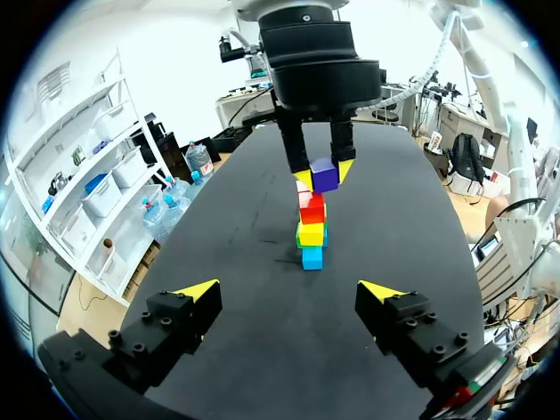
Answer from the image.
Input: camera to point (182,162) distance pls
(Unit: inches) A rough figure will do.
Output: I'd estimate 71 inches.
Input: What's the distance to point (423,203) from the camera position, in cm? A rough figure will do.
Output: Approximately 34 centimeters.
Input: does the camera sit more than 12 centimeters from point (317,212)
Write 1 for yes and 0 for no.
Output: 1
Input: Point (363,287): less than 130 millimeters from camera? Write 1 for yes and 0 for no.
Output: 1
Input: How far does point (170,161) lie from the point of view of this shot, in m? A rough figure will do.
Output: 1.64 meters from the camera.
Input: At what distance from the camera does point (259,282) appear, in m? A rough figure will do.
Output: It's about 0.29 meters away.
